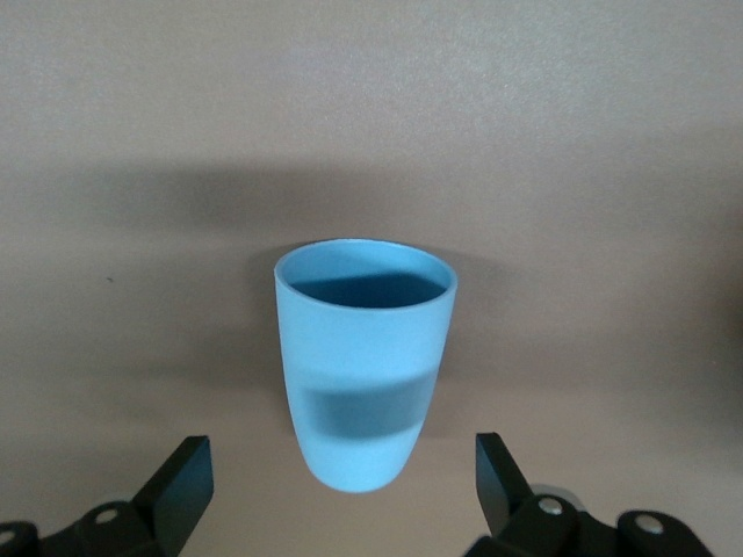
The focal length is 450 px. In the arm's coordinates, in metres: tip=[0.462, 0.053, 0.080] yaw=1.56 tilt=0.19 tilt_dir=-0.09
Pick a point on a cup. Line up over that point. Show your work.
Cup: at (341, 395)
Going straight down, the gripper lands at: (349, 401)
Error right in the picture ≈ -0.003 m
Error up in the picture ≈ 0.003 m
Picture right, in the arm's axes = (cos(yaw), sin(yaw)) = (cos(1.56), sin(1.56)) = (0.011, 1.000)
Picture up, in the arm's axes = (-sin(yaw), cos(yaw)) = (-1.000, 0.011)
Move = error right × picture right + error up × picture up = -0.003 × (0.011, 1.000) + 0.003 × (-1.000, 0.011) = (-0.003, -0.003) m
Target = tip + move = (0.462, 0.053) + (-0.003, -0.003) = (0.459, 0.050) m
Distance to move = √((-0.003)² + (-0.003)²) = 0.004 m
Already lined up (within 0.02 m)? 0.004 < 0.02, so yes
